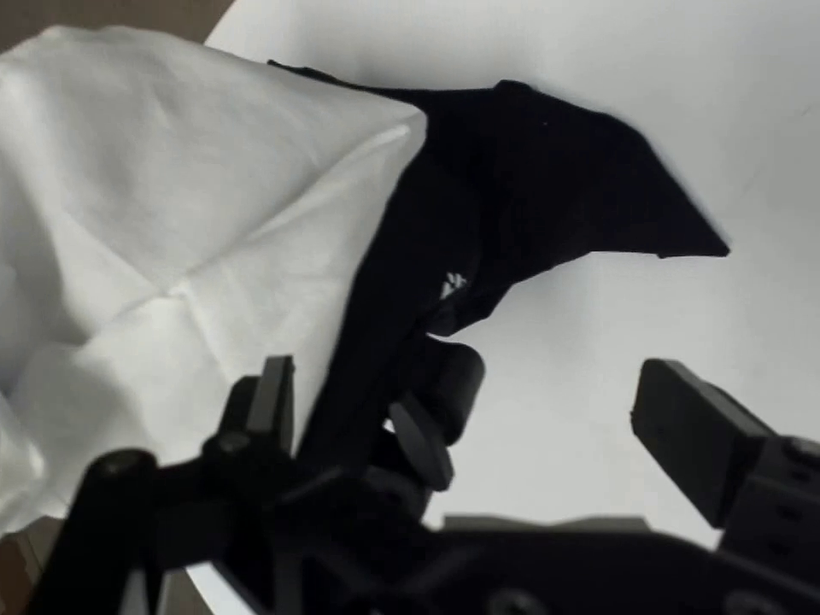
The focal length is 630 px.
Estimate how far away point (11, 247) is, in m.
0.244
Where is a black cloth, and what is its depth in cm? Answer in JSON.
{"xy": [538, 186], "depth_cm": 39.2}
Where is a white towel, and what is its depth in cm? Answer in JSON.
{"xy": [159, 180], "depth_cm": 24.2}
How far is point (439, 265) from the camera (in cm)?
28.3
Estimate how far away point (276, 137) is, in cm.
25.0
